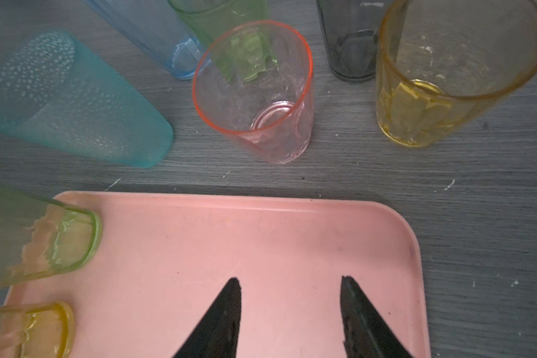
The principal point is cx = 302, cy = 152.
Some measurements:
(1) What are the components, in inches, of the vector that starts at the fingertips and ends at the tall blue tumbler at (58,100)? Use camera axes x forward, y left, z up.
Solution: (2.0, 5.9, 3.4)
